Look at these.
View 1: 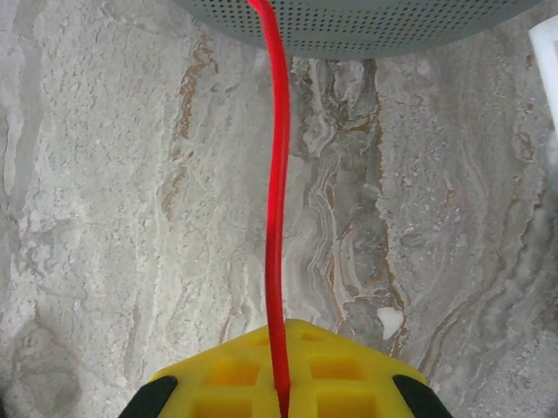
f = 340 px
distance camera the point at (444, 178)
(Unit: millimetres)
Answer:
240
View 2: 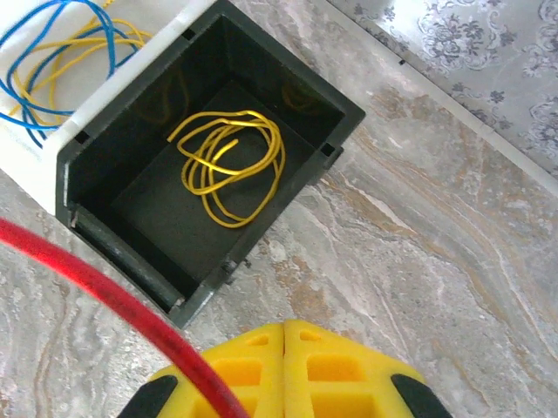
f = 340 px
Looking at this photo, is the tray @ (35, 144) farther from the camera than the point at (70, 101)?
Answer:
no
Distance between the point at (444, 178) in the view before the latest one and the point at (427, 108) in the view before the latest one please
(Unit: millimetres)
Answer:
52
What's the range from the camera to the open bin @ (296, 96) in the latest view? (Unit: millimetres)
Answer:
227
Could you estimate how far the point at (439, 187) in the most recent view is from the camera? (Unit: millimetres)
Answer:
287
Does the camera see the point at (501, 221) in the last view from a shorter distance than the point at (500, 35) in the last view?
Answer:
no
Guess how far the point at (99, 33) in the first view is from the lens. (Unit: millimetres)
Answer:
221
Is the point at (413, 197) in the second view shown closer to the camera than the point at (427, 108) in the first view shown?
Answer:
no
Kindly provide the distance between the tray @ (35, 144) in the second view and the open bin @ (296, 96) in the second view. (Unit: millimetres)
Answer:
186
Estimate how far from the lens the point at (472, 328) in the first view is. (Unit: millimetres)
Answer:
237
